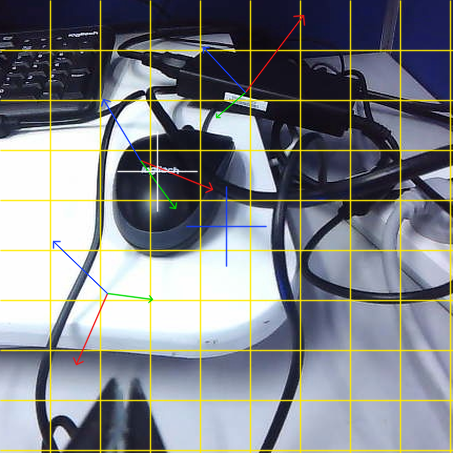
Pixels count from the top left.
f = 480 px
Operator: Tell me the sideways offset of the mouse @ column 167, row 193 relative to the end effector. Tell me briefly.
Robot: Probably 0.6 centimetres right.
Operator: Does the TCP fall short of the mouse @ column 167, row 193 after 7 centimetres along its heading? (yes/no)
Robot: Yes
